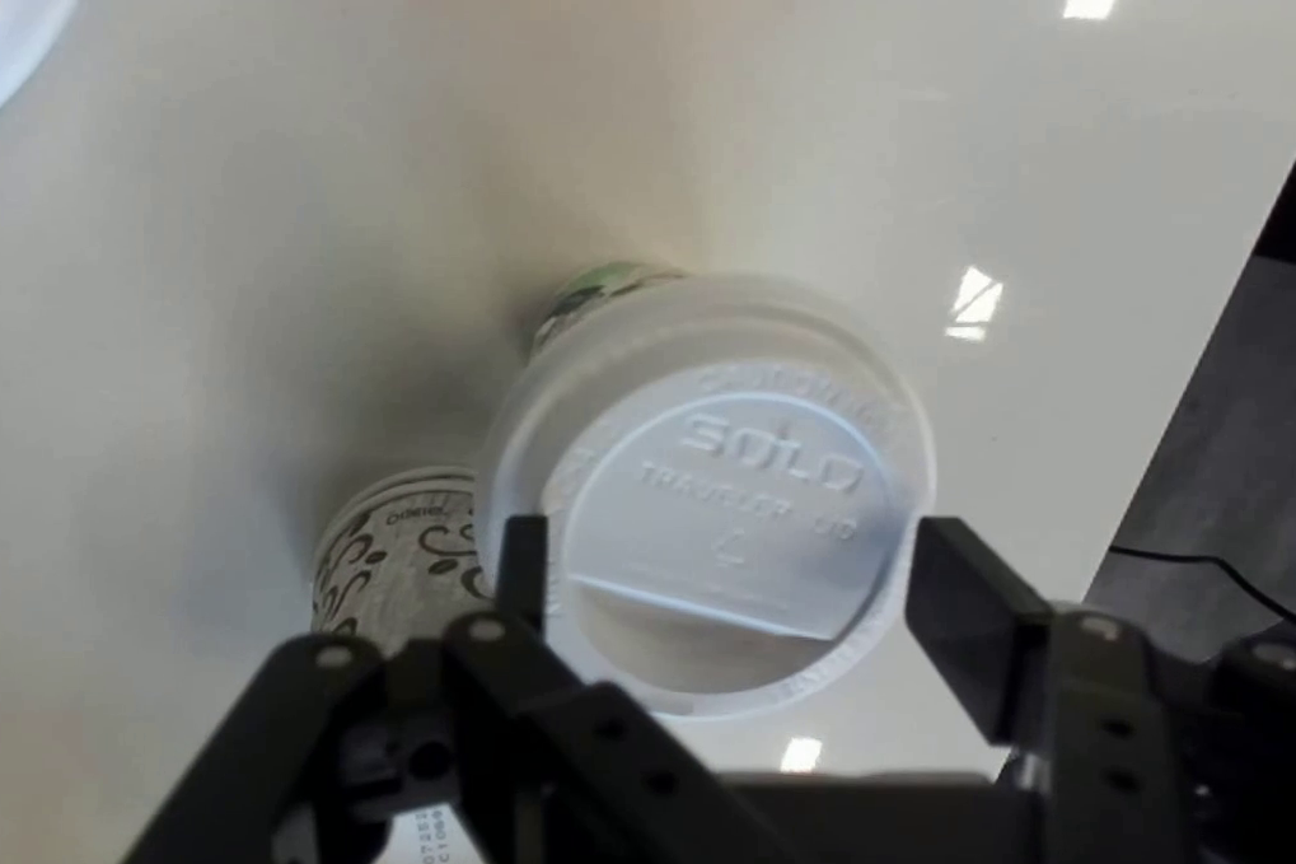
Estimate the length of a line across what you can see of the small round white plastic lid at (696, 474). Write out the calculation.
Real size ~ 8.3 cm
Edge pixels: (567, 331), (860, 657)
Size in pixels = sqrt((860 - 567)**2 + (657 - 331)**2) = 438 px
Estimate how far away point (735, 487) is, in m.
0.163
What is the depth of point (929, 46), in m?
0.258
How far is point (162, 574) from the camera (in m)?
0.305
